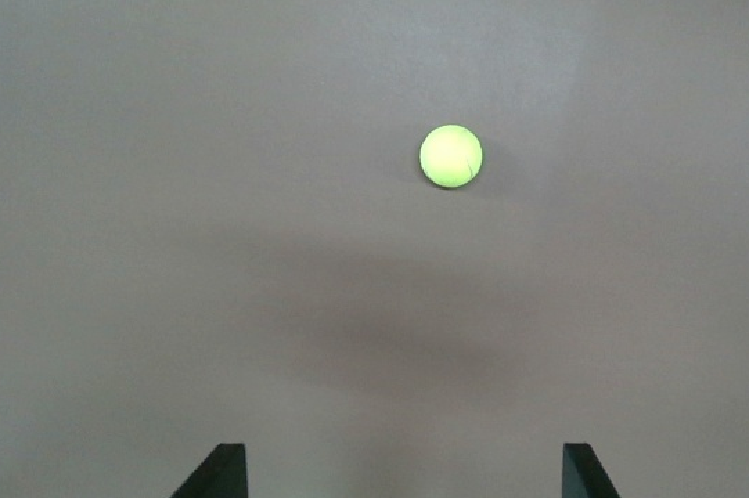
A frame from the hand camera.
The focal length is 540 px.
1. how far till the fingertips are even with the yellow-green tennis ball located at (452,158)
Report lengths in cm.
Roughly 40.5 cm
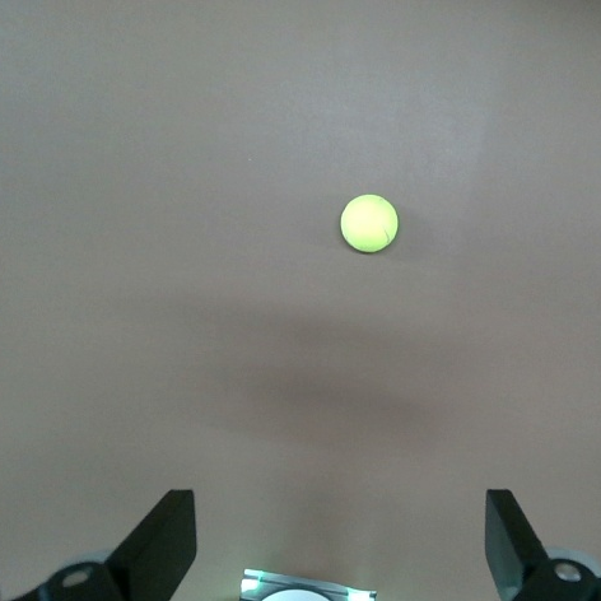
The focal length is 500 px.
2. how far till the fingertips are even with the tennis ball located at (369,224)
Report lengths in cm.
Roughly 40.5 cm
